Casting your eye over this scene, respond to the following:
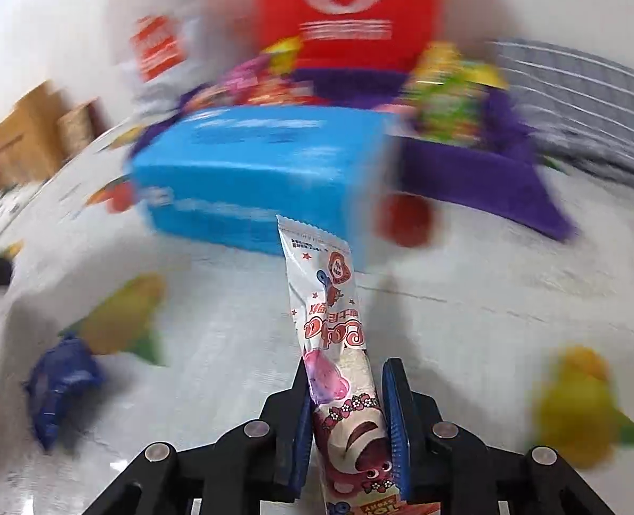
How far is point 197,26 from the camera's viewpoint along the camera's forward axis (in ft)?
1.115

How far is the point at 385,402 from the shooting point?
9.9 centimetres

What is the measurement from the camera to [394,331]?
0.473 ft

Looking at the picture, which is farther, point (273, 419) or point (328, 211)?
point (328, 211)

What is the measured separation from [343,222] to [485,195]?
0.360 ft

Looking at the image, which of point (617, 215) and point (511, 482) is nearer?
point (511, 482)

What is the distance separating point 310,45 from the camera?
0.362 m

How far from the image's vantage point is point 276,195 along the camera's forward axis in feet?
0.518

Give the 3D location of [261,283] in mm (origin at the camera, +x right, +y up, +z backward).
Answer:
(-30, -14, -173)

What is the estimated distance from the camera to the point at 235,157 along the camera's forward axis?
16.0 centimetres

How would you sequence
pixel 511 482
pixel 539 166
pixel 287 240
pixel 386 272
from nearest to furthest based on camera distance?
pixel 511 482, pixel 287 240, pixel 386 272, pixel 539 166

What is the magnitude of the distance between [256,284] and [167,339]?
56mm

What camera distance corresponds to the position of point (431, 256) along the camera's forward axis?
175mm

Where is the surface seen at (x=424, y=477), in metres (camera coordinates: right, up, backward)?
(0.024, -0.051, -0.060)

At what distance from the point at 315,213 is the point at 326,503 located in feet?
0.402

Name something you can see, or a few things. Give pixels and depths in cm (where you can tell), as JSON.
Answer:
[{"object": "small blue snack packet", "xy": [60, 387]}, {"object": "long pink-and-white snack packet", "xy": [332, 348], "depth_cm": 10.3}]

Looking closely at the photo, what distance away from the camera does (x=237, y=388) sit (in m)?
0.131

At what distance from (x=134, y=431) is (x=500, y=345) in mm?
174
